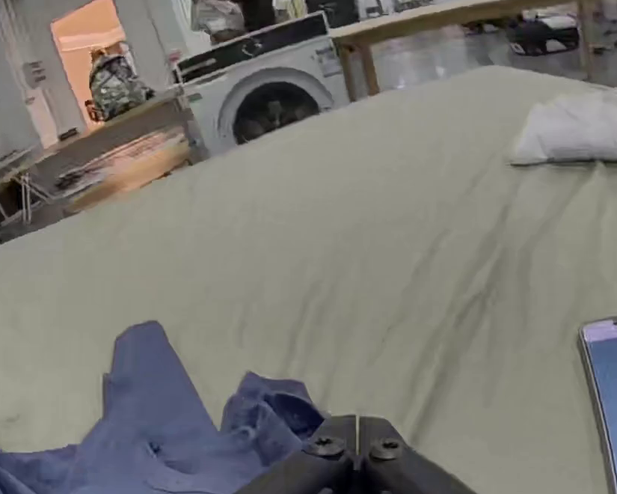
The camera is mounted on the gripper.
The camera is separated from pixel <94, 95> by 170.7 cm.
The camera is separated from pixel <91, 288> by 63.3 cm.
The camera is separated from pixel <541, 298> by 31.3 cm.
The camera is separated from pixel <0, 322> by 64.6 cm.
The camera is separated from pixel <194, 227> by 69.8 cm.
The camera is separated from pixel <121, 37> by 568.9 cm.
As the crow flies, pixel <121, 37> to pixel <90, 47> is 55.7 cm.
From the lens, pixel <90, 47> is about 571.7 cm away.
